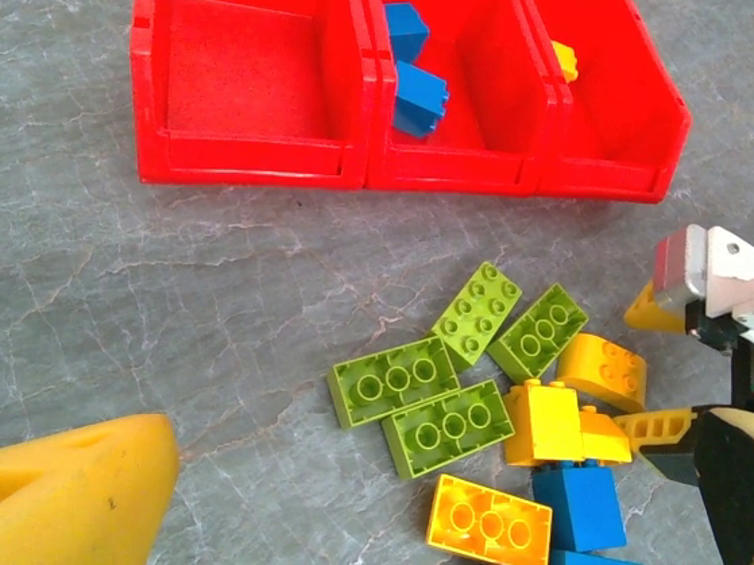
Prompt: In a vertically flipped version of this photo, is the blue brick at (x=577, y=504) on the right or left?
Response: Right

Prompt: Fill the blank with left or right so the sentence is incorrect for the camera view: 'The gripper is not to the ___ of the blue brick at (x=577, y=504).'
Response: Left

